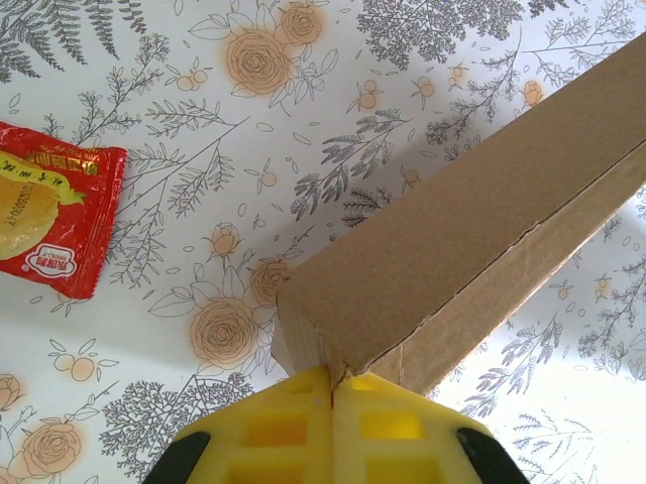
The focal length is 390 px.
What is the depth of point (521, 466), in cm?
28.0
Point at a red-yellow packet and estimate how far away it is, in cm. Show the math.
Pixel: (59, 187)
Opposite edges: (33, 280), (63, 143)
Span in the image = √((63 - 33)² + (280 - 143)²) = 140 px
Physical span ≈ 7.6 cm
Depth = focal length × physical span / span in the image = 390 × 7.6 / 140 = 21.2 cm
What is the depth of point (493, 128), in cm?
29.5
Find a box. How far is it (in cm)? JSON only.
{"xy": [405, 294], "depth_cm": 9.4}
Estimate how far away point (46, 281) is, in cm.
20.3
